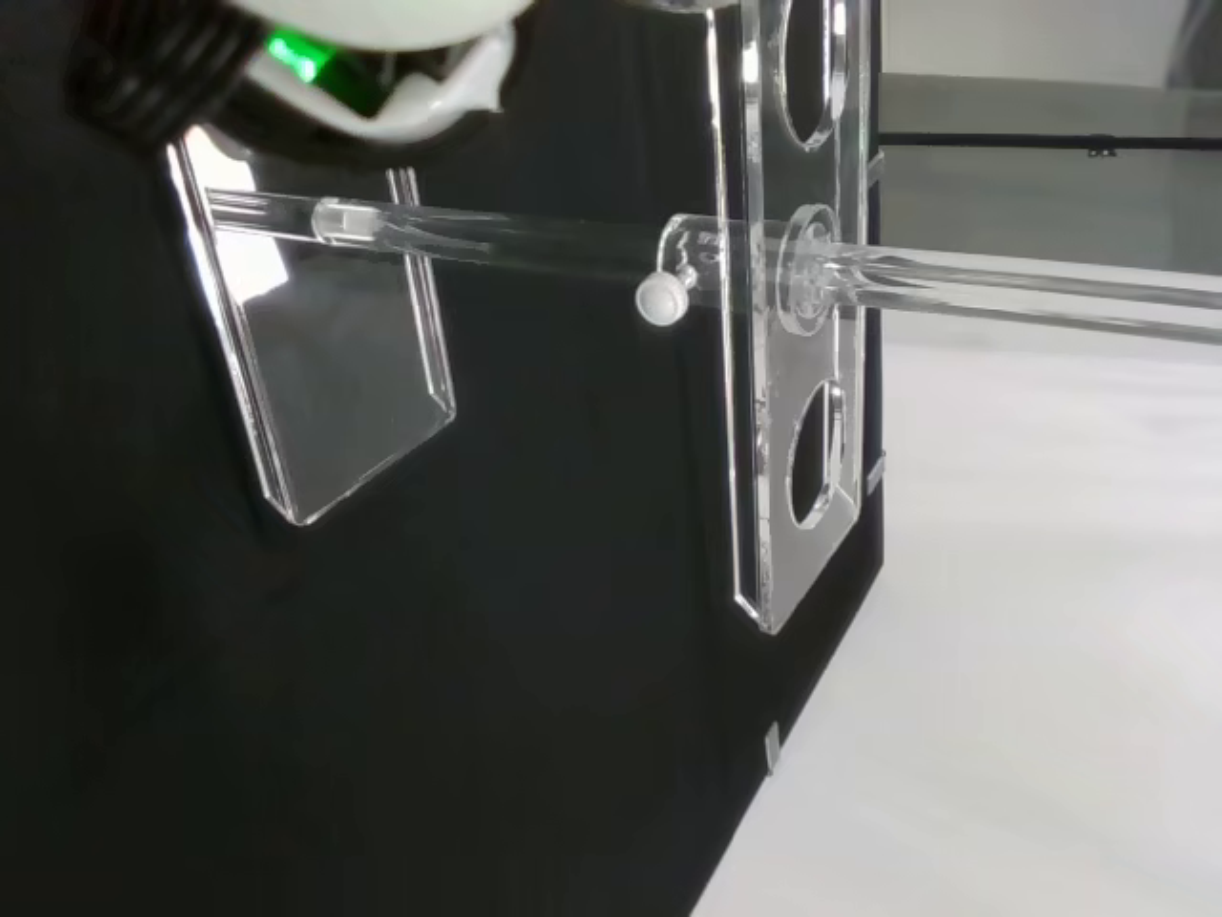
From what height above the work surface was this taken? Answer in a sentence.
The camera is at 293 mm.
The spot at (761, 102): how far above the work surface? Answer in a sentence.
Its height is 176 mm.
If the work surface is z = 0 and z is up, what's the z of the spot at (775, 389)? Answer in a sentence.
Its height is 177 mm.
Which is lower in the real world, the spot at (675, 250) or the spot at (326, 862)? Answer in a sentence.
The spot at (326, 862) is lower.
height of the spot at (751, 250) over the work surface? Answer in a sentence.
It's 172 mm up.
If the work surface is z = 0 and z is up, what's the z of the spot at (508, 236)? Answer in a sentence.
It's 84 mm up.
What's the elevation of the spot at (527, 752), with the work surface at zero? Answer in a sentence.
Its height is 0 mm.
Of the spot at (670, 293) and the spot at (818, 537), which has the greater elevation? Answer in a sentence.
It's the spot at (818, 537).
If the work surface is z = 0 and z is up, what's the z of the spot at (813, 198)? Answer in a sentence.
It's 179 mm up.
